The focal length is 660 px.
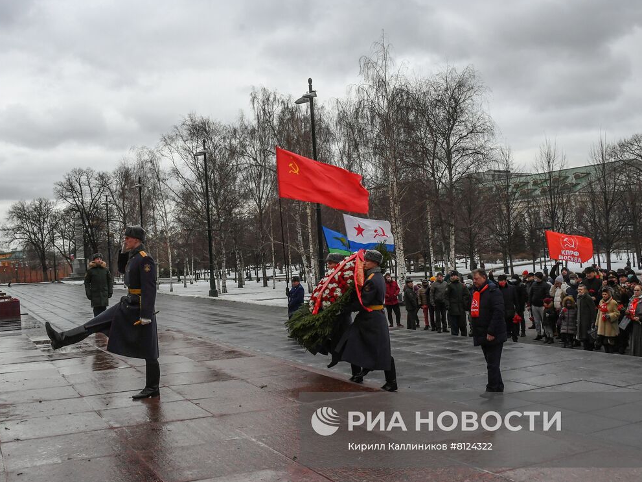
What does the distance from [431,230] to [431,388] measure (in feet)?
107

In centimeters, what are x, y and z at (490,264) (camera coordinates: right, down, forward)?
(2040, 281, 8005)

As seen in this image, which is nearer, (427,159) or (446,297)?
(446,297)

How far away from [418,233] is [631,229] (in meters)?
18.9

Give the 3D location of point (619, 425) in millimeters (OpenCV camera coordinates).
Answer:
(2858, 1766, 6406)

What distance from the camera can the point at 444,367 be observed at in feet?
33.3

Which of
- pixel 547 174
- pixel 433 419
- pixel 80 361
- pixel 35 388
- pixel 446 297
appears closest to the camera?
pixel 433 419

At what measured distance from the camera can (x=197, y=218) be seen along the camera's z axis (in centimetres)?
4530

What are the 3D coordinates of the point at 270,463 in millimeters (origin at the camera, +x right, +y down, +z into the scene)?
(-374, 1637, 4832)

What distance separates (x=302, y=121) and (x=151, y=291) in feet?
108

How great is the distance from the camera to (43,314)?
24.7 m

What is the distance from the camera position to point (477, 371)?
31.8ft

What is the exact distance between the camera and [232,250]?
50460 millimetres

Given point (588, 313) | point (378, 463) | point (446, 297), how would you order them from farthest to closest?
point (446, 297) → point (588, 313) → point (378, 463)

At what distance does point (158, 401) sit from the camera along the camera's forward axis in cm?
697

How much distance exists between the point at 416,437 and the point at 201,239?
57.8 meters

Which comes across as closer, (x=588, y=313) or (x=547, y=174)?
(x=588, y=313)

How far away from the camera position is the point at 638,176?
48.9 m

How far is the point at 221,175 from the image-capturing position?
4441 centimetres

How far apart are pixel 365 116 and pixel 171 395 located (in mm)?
29223

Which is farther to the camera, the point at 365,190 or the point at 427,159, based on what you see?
the point at 427,159

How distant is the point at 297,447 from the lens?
17.2 ft

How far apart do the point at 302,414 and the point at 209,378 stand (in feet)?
7.95
